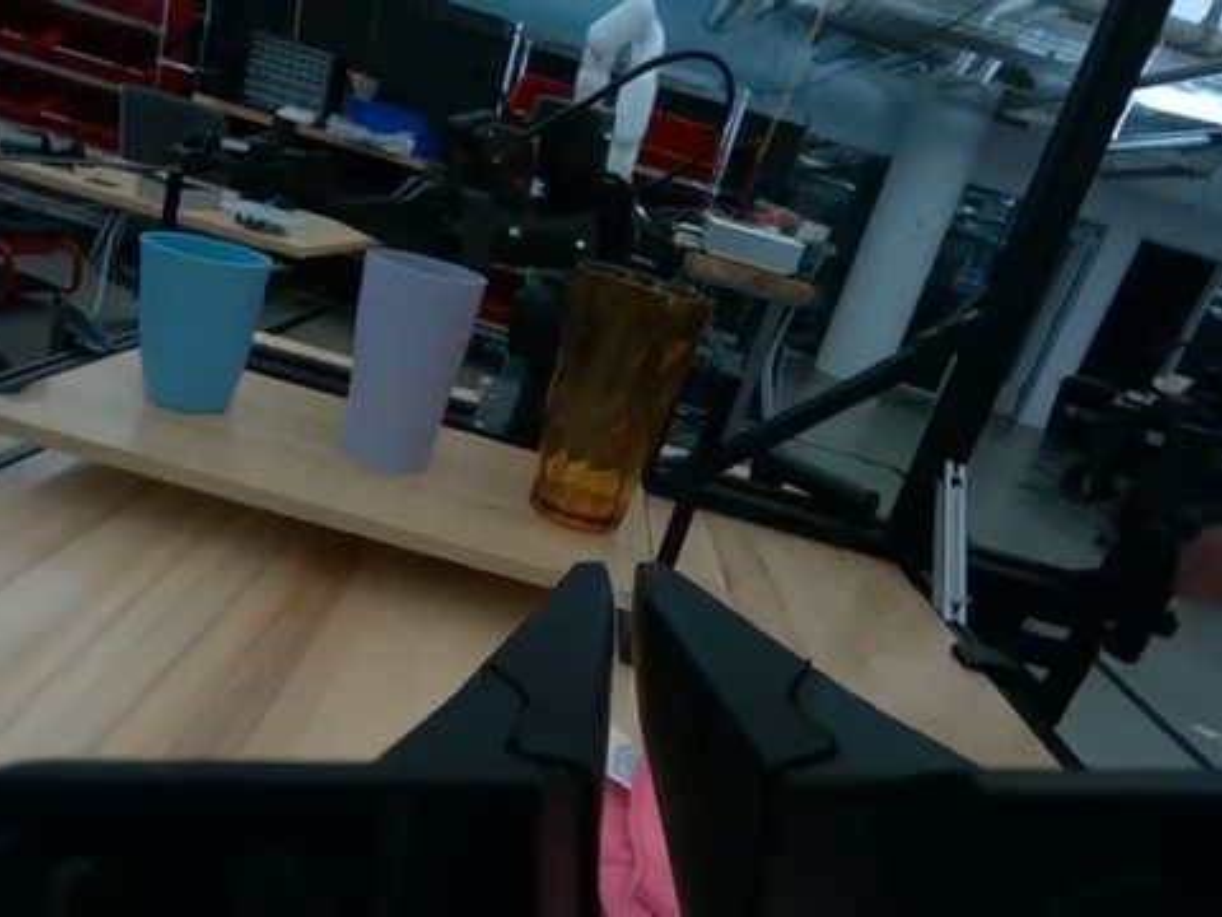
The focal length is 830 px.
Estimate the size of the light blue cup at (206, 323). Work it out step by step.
Physical size ~ 11.5 cm
Edges: (206, 238), (206, 411)
Size in the image = 411 - 238 = 173 px
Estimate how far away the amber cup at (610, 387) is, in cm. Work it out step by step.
Physical size ~ 16.0 cm
Edges: (565, 525), (647, 279)
Size in the image = sqrt((647 - 565)**2 + (525 - 279)**2) = 259 px
Depth = focal length * physical size / size in the image = 830 * 16.0 / 259 = 51.3 cm
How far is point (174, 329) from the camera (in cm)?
51.4
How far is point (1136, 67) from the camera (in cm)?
66.2
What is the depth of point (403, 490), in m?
0.515
